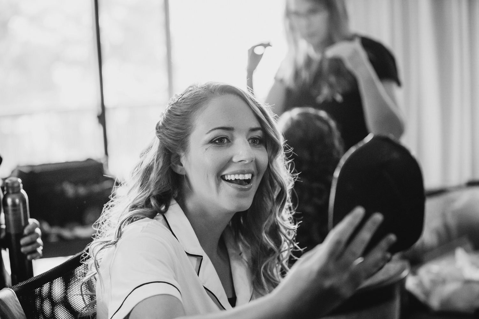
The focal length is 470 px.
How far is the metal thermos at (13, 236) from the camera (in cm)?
131.1
